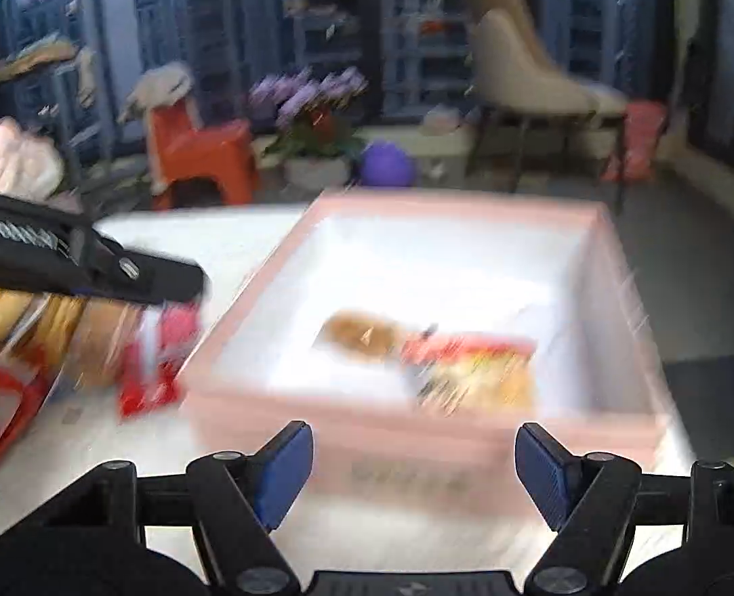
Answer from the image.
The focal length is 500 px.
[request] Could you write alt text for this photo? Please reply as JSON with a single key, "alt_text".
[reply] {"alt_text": "Blurry view from a gripper of an open pink box with packaged items inside on a white table, with purple flowers and chairs in the background."}
[request] how far apart the open pink box at [420, 451] and pixel [650, 160]
[reply] 225.8 centimeters
[request] Which is the more distant of pixel [650, 160] and the open pink box at [420, 451]?
[reply] pixel [650, 160]
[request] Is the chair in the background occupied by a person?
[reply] No, it's empty.
[request] distance camera pixel [379, 210]
[reply] 36.2 centimeters
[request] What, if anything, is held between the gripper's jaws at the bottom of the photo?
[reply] Nothing, they're open and empty.
